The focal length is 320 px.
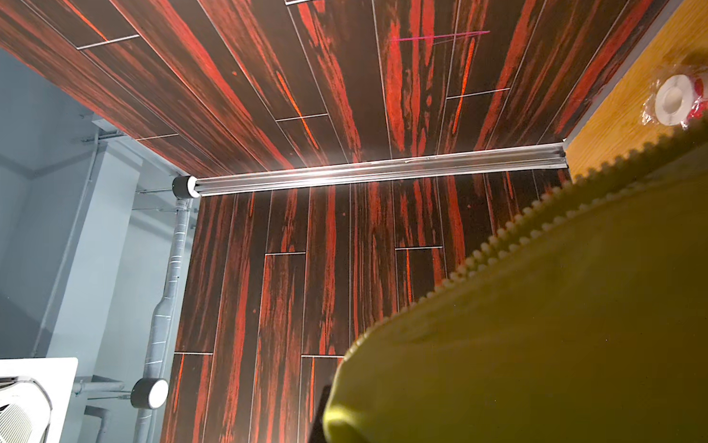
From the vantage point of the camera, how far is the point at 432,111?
25.08 inches

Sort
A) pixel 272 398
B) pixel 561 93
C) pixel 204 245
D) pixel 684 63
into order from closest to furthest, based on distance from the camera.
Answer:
pixel 684 63
pixel 561 93
pixel 272 398
pixel 204 245

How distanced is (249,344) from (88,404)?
2.065 metres

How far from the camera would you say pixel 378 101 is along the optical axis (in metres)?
0.603

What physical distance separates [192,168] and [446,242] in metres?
0.679

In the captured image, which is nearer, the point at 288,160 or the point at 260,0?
the point at 260,0

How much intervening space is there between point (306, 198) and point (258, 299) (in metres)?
0.274

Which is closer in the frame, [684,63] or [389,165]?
[684,63]

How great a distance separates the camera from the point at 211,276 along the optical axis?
0.836m

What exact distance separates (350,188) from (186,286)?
1.652 ft

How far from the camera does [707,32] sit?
1.243ft

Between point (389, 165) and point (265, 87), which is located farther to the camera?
point (389, 165)

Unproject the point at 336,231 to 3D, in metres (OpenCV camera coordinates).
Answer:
(-0.045, 0.024, 0.818)

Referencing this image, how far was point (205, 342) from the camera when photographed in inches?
30.82

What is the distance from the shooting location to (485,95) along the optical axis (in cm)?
59.6

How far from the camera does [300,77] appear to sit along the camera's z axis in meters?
0.539

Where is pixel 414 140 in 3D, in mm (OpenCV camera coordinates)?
(137, -172, 733)

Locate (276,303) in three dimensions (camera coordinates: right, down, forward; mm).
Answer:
(-192, 191, 784)

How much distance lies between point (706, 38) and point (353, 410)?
55.5 centimetres

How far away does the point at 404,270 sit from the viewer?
2.499ft

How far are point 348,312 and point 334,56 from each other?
507 mm

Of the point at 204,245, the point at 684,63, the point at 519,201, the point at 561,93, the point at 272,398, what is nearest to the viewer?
the point at 684,63

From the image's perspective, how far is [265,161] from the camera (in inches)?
31.85
